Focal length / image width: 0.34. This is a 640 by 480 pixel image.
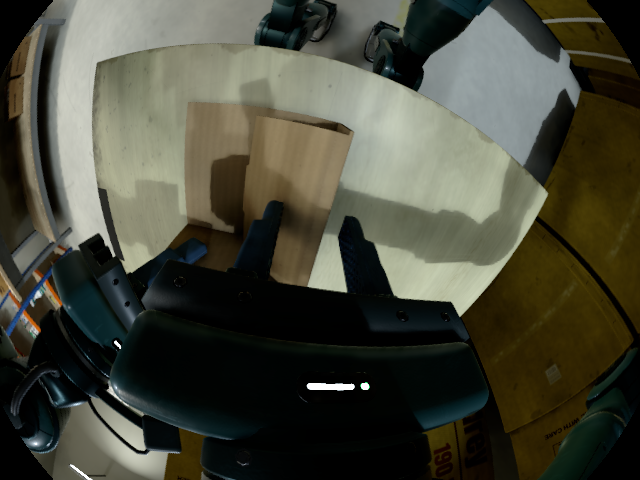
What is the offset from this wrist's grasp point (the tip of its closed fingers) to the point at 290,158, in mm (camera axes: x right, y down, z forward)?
(-13, -37, -24)

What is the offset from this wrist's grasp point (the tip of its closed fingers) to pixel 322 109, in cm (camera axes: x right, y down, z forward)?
(0.8, -9.5, 0.5)

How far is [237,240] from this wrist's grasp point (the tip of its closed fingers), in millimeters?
102

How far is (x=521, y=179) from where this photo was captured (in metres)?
0.182

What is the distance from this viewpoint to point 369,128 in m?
0.166

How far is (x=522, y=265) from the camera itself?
865 millimetres

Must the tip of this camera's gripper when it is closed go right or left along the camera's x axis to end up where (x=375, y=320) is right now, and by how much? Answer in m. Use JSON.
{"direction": "right", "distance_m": 0.023}

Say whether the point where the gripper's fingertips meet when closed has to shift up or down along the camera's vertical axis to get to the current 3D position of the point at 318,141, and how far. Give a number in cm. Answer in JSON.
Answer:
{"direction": "up", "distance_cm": 4.1}

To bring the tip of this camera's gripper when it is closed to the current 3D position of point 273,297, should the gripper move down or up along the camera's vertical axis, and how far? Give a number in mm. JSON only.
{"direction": "down", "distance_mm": 30}

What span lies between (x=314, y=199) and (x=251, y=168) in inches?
2.54

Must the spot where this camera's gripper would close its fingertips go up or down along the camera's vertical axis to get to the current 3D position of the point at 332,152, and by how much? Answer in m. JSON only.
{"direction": "up", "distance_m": 0.033}

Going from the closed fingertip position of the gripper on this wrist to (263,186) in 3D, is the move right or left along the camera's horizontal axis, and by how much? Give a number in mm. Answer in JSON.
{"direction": "left", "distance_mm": 36}

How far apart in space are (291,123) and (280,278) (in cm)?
11.9

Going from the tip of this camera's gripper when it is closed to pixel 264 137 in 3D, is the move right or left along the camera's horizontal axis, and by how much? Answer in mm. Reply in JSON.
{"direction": "left", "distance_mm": 33}

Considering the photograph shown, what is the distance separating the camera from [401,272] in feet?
0.859

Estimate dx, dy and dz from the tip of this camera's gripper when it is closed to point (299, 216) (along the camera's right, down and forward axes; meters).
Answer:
(-0.008, -0.001, -0.013)

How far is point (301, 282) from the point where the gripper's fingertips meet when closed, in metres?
0.048

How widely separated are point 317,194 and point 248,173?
0.228 ft

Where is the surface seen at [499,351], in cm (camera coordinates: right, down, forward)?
(105.1, 65.3, 83.3)

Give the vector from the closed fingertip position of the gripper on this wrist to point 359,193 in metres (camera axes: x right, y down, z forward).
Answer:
(0.044, -0.031, 0.050)
